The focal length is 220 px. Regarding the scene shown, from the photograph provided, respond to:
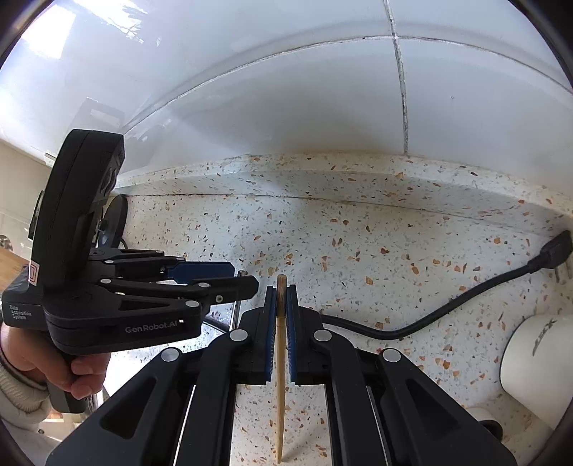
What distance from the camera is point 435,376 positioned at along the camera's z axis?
0.350 feet

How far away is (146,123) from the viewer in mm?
142

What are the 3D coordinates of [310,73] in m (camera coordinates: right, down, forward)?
(0.013, -0.076, 0.079)

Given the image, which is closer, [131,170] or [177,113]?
[177,113]

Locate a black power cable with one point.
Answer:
(448,311)

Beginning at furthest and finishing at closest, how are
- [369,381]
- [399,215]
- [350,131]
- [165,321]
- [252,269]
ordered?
1. [252,269]
2. [399,215]
3. [350,131]
4. [165,321]
5. [369,381]

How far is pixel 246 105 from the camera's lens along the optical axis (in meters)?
0.11

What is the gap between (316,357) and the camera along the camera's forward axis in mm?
72

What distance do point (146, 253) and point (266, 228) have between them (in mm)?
112

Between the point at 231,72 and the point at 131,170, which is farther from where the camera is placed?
the point at 131,170

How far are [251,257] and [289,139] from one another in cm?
11.2

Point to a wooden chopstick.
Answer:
(281, 358)

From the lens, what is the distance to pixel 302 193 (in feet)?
0.61

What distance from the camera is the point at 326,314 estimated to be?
0.521 feet

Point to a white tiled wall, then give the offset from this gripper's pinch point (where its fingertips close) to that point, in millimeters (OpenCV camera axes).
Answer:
(286, 89), offset (1, -112, -36)

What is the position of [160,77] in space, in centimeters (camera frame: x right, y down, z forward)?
(-7.2, -9.6, 8.9)

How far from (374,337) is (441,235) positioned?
0.294 feet

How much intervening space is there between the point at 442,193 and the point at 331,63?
10.2cm

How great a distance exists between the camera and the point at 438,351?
0.368 ft

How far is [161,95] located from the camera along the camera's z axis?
106mm
